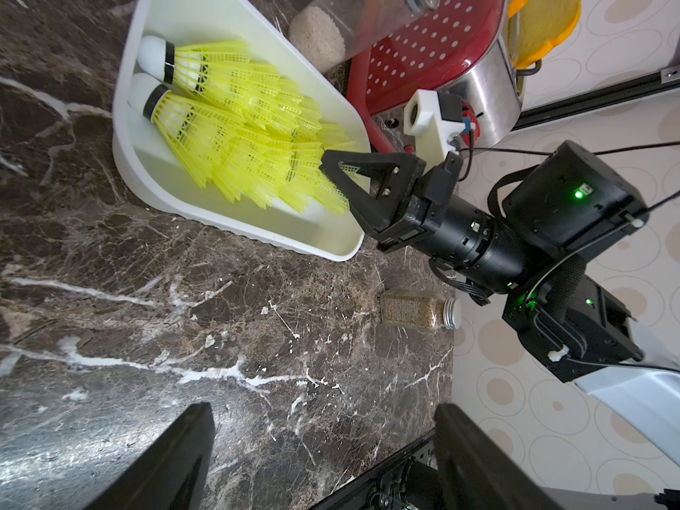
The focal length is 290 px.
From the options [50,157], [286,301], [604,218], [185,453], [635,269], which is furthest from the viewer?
[635,269]

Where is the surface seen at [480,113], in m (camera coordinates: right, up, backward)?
(0.174, 0.166, -0.370)

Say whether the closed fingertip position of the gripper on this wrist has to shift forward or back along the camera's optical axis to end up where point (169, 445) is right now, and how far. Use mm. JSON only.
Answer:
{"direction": "back", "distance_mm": 25}

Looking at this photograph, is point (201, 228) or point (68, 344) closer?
point (68, 344)

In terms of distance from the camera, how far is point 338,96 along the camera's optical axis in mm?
299

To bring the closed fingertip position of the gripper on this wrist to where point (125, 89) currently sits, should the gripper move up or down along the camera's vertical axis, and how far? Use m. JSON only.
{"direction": "up", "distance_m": 0.136}

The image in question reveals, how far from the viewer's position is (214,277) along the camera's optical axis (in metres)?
0.255

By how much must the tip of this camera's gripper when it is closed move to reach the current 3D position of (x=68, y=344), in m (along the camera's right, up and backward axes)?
(-0.173, -0.005, -0.081)

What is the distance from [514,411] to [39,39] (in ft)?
3.118

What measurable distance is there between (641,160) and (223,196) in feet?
2.886

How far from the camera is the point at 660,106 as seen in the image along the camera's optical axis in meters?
0.663

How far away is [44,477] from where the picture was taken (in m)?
0.166

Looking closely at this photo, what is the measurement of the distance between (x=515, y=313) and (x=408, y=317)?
202 millimetres

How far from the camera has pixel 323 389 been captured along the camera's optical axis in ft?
1.210

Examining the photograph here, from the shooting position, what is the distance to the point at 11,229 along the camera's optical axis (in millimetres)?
157

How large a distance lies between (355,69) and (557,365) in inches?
15.51

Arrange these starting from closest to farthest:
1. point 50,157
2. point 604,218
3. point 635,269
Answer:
point 50,157 → point 604,218 → point 635,269

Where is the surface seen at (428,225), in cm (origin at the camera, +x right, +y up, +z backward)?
(6.5, 2.1, -21.9)

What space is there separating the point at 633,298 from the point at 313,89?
77.2 cm

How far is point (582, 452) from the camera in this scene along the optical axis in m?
0.638

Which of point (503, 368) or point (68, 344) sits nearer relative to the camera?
point (68, 344)

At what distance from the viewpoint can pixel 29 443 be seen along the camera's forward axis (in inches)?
6.33

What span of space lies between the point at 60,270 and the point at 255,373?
0.598 feet

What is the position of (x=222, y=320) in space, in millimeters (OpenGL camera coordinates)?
(-111, -57, -261)

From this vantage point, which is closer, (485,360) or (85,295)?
(85,295)

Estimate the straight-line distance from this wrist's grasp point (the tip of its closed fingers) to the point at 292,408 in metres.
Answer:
0.263

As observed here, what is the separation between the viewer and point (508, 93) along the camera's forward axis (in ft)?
1.235
